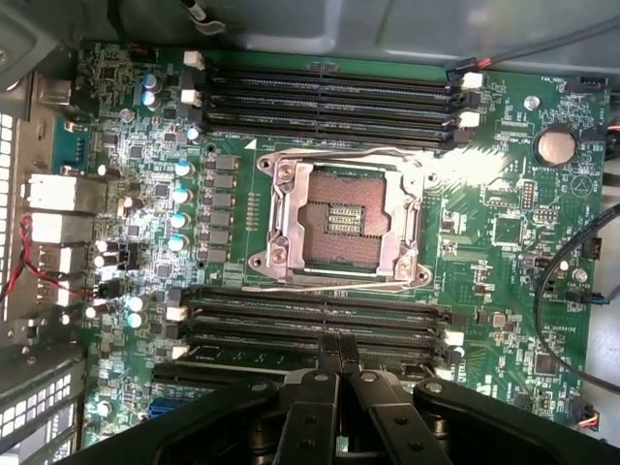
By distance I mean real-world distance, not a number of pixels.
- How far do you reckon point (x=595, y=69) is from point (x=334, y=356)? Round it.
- From point (x=595, y=69) to point (x=334, y=356) it is 0.21 meters.
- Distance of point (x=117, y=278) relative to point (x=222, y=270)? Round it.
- Straight-line distance, point (x=222, y=270) to point (x=117, y=278): 0.06 meters.
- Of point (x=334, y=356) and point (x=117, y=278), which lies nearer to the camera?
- Of point (x=117, y=278) and point (x=334, y=356), the one nearer the lens is point (x=334, y=356).
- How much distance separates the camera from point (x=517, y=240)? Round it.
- The estimated depth of point (x=517, y=240) from the camera is 0.21 meters.
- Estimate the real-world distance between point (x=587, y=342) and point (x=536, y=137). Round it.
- Point (x=587, y=342) and point (x=536, y=137) are 0.12 meters apart.
